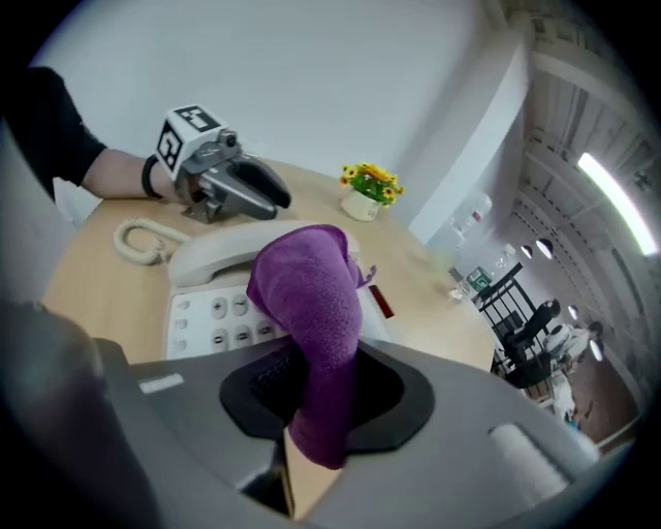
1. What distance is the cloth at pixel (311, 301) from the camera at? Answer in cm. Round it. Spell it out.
eight centimetres
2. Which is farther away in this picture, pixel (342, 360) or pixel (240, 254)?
pixel (240, 254)
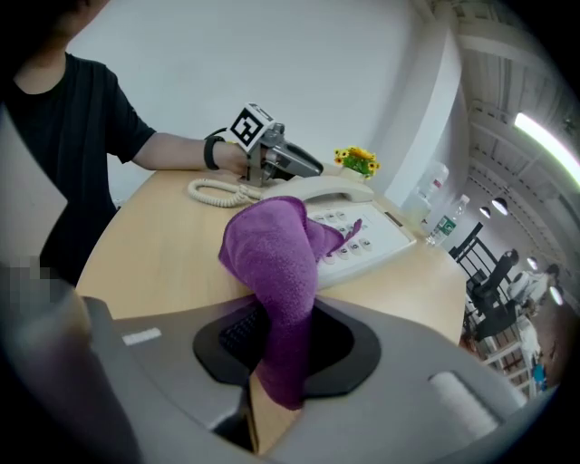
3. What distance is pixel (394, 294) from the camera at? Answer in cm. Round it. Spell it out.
seventeen centimetres
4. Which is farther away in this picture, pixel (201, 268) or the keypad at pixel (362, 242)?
the keypad at pixel (362, 242)
